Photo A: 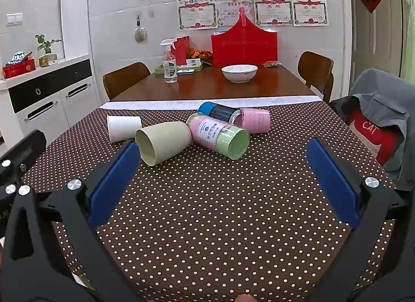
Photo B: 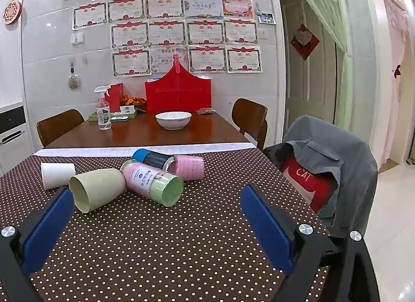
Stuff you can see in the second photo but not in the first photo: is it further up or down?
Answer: up
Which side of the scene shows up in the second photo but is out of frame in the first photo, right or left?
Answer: right
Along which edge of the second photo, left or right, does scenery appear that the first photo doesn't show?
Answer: right
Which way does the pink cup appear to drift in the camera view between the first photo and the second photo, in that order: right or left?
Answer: left
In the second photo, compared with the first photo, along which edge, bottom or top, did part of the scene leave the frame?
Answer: bottom
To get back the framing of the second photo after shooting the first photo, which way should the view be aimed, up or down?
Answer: up
